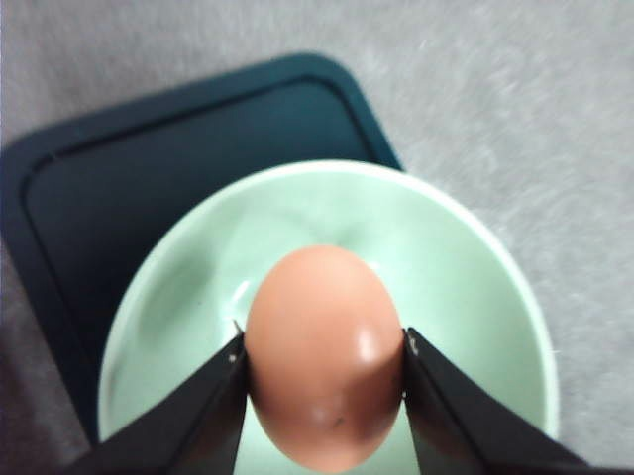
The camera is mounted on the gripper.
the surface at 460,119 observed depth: 0.24 meters.
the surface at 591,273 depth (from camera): 0.24 meters.
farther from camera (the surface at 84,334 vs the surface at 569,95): The surface at 569,95.
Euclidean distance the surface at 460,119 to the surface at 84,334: 0.20 meters.
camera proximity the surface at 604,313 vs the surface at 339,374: The surface at 339,374.
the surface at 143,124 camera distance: 0.19 meters.
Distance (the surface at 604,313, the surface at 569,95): 0.13 meters.
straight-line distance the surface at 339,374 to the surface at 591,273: 0.20 meters.
